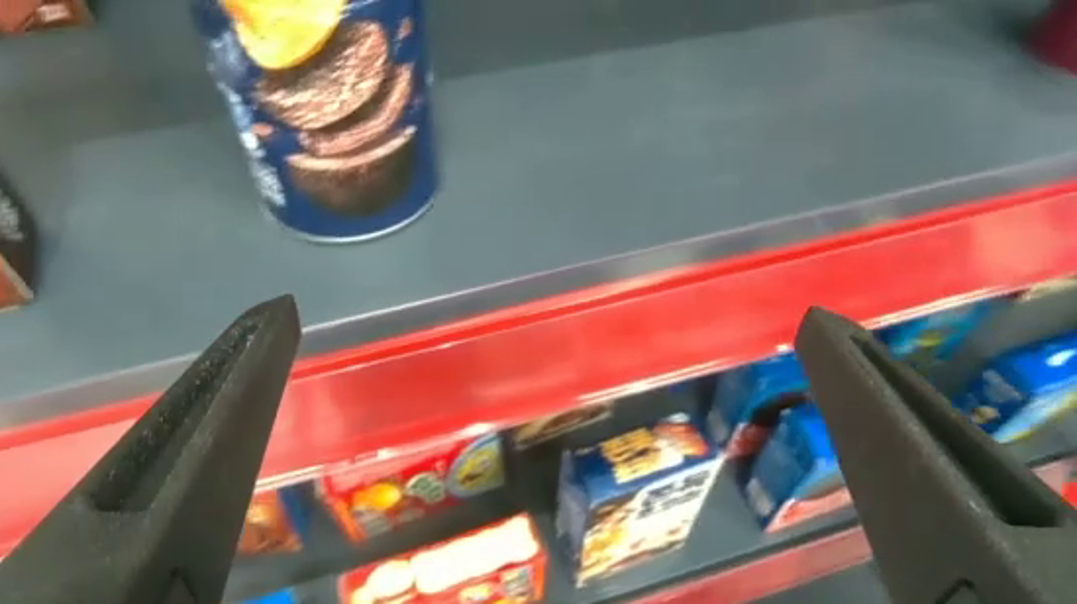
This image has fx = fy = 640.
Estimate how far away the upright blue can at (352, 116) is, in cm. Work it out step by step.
True span ≈ 6.2 cm
Edges: (233, 124), (431, 111)
Span in pixels = √((431 - 233)² + (124 - 111)²) = 198 px
Distance from the camera = focal length · true span / span in pixels = 640 · 6.2 / 198 = 20.0 cm
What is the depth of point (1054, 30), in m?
0.292
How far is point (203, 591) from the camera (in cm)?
8.7
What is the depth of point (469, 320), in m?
0.208
